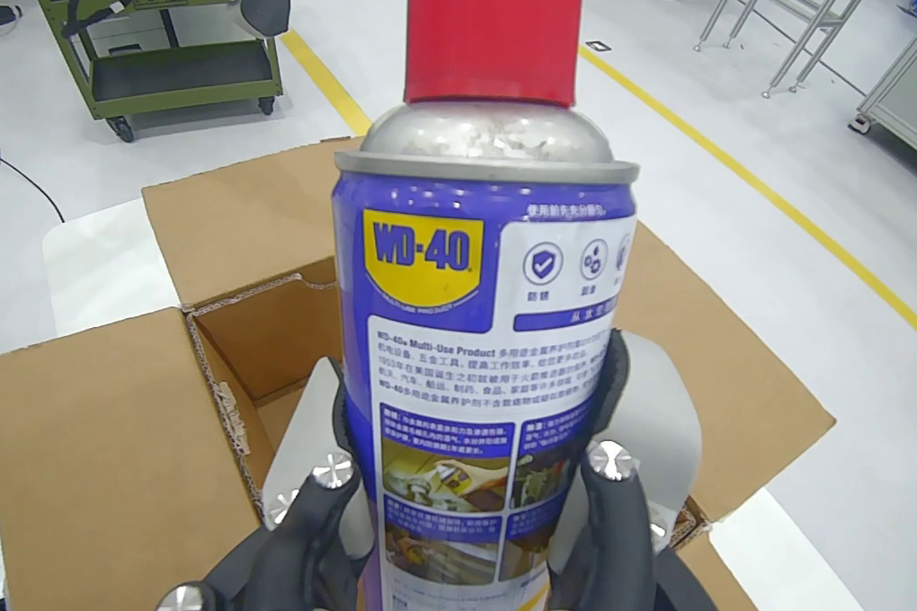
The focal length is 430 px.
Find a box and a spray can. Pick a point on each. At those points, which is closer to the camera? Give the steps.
Box: pixel (124, 483), depth ≈ 23.1 cm
Spray can: pixel (484, 207), depth ≈ 6.7 cm
Comparison: 6.7 < 23.1
Closer: spray can
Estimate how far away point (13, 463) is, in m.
0.220
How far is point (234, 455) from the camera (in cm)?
25.8
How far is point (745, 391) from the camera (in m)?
0.293
